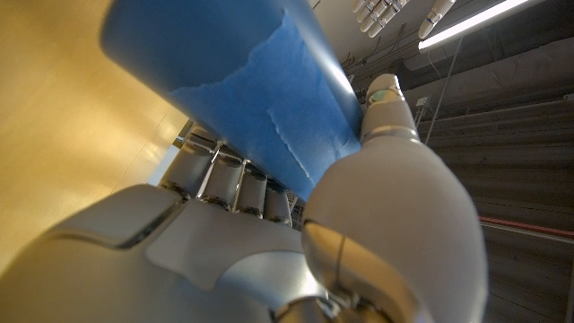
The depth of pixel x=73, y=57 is 5 in.
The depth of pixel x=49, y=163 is 7 in.
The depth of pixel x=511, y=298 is 75 in.
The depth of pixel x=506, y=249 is 82 in.
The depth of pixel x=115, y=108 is 9 in.
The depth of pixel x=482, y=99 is 92 in.
